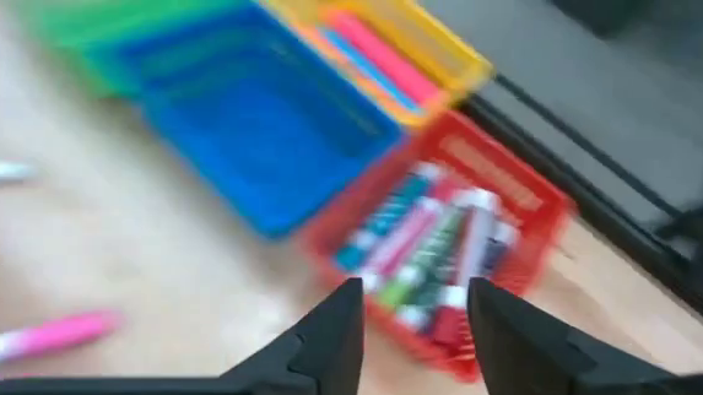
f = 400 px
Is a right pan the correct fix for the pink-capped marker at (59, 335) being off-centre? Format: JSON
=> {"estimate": "no"}
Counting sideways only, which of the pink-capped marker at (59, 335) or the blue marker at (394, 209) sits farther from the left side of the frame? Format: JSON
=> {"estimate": "the blue marker"}
